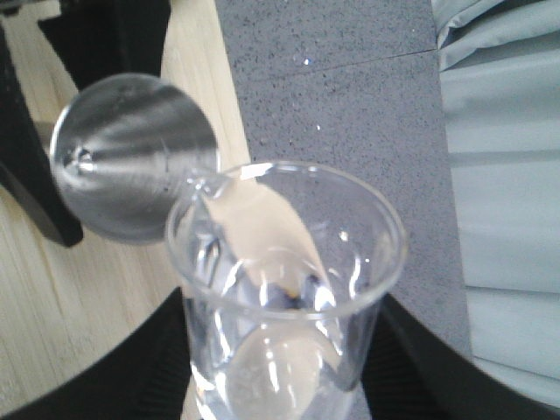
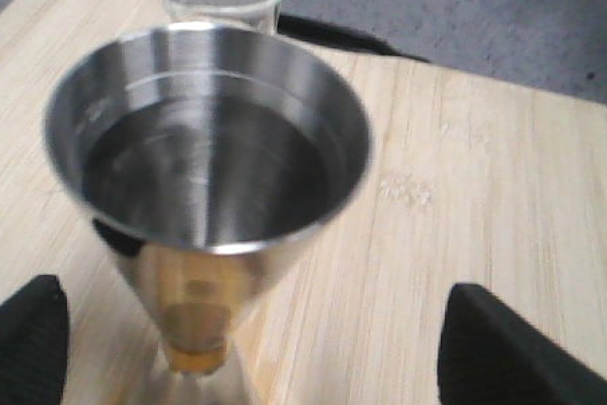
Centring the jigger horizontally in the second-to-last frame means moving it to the right.
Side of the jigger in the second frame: left.
